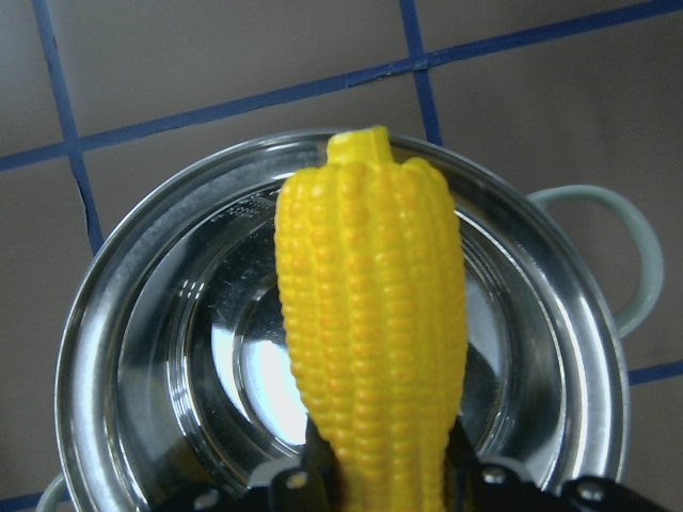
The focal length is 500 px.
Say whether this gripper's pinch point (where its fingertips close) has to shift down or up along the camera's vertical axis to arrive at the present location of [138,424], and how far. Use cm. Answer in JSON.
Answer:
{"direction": "down", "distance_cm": 2.2}

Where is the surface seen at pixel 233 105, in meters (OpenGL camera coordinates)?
(-0.074, 0.103, -0.333)

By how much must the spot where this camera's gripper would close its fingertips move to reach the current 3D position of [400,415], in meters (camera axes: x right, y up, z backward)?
(0.003, 0.016, 0.030)

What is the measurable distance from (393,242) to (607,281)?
0.260m

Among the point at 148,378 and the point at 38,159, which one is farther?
the point at 38,159

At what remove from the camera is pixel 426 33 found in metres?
0.326

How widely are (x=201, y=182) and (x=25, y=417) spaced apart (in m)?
0.261

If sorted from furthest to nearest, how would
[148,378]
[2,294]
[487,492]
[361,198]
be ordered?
1. [2,294]
2. [148,378]
3. [361,198]
4. [487,492]

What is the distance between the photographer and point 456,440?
133 millimetres

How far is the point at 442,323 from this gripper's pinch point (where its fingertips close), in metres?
0.050

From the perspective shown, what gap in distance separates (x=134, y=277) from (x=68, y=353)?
0.133ft

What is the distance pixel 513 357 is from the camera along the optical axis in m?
0.252

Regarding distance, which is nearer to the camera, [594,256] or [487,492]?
[487,492]

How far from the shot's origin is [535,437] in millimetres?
233

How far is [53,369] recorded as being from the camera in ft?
1.142

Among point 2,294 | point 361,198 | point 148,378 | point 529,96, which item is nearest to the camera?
point 361,198

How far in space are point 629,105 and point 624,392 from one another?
21.1 centimetres

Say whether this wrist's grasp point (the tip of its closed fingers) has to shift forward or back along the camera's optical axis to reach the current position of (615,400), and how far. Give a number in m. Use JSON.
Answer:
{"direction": "forward", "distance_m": 0.041}

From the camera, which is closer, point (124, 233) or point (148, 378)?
point (124, 233)

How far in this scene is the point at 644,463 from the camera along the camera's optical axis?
1.100 ft

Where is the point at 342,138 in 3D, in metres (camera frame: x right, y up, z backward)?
(0.000, 0.035, -0.146)

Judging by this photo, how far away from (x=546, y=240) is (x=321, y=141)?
3.96 inches

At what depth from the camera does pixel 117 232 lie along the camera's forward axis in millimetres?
205

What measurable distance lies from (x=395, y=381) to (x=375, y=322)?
0.016 metres

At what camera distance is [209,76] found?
333mm

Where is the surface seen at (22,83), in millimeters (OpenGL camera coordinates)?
(-220, 120, -339)

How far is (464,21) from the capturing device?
325mm
